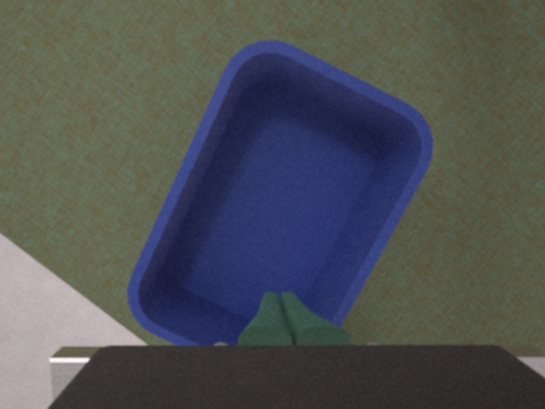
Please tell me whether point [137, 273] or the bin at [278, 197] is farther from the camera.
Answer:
The bin at [278, 197] is the farther one.
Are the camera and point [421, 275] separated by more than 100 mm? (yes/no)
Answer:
yes
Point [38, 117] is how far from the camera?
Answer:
239 mm or so.
